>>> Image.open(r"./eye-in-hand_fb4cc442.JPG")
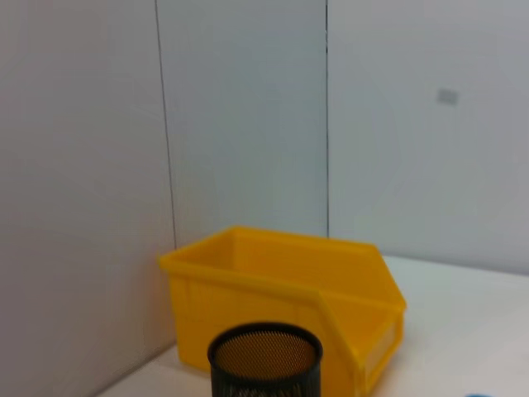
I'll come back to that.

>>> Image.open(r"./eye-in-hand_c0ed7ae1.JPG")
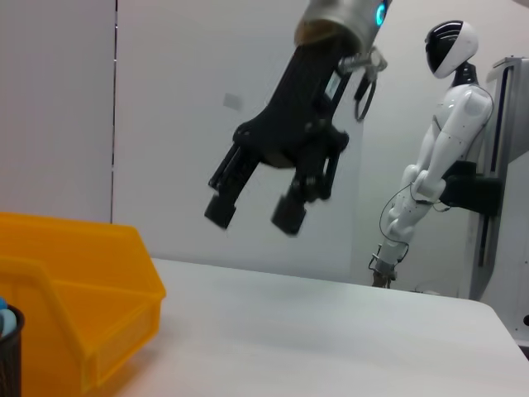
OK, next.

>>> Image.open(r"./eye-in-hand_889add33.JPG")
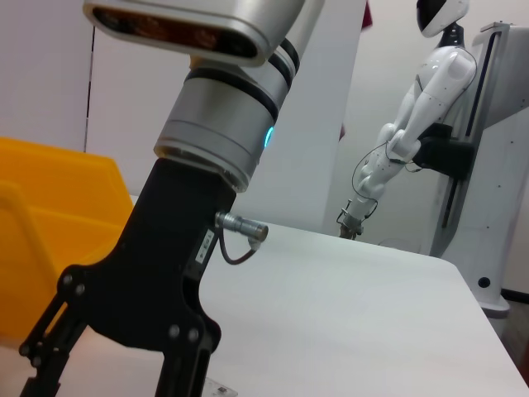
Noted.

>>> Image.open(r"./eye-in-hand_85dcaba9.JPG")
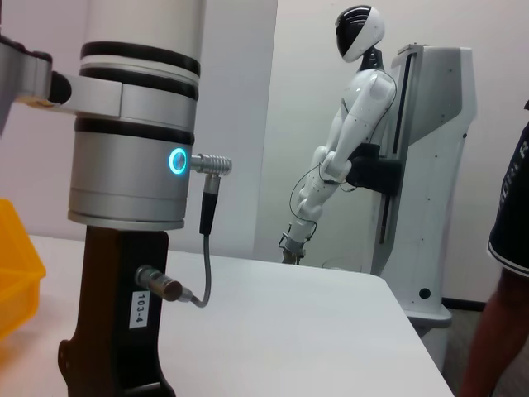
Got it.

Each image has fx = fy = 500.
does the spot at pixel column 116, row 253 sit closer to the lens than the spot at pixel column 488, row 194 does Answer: Yes
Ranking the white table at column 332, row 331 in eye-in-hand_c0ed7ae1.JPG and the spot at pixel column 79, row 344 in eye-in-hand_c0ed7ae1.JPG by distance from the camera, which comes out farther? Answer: The white table at column 332, row 331 in eye-in-hand_c0ed7ae1.JPG
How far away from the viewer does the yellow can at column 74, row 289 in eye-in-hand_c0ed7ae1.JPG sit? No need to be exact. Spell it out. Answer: Four hundred eighty-six millimetres
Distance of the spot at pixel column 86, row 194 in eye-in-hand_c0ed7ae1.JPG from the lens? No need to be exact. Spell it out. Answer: Seven hundred eighty-eight millimetres
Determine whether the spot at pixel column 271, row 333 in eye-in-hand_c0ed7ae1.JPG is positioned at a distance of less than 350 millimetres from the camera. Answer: No
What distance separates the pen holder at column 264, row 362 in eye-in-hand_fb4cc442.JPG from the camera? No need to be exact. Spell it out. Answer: Three hundred ninety-nine millimetres
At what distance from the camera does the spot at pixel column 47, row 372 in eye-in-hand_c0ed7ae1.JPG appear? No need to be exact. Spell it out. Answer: Three hundred sixty-three millimetres
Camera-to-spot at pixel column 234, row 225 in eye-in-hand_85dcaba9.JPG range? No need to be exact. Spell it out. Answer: Seven hundred seventy-three millimetres
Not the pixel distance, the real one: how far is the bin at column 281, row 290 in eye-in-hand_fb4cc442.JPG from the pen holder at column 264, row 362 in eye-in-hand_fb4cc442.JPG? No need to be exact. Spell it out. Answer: Sixty-three millimetres
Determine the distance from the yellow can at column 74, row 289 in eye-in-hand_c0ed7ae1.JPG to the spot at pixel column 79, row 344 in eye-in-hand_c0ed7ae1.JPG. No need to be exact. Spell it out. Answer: One hundred forty-nine millimetres
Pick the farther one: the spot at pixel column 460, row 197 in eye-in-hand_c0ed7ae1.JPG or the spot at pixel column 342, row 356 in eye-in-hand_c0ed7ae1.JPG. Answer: The spot at pixel column 460, row 197 in eye-in-hand_c0ed7ae1.JPG
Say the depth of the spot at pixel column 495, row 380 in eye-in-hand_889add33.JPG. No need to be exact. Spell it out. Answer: Four hundred twenty-five millimetres
